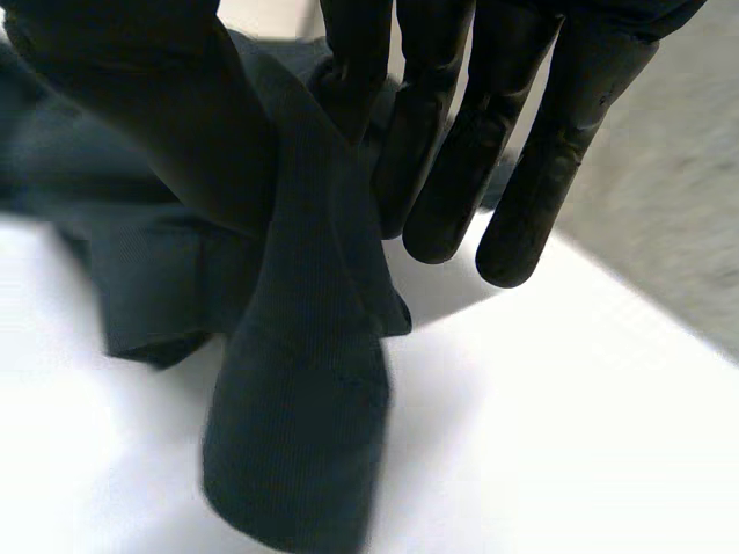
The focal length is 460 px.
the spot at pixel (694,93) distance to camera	50 cm
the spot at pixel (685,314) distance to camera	55 cm
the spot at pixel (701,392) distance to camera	45 cm
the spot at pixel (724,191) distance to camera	50 cm
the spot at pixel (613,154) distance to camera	56 cm
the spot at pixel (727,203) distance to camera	50 cm
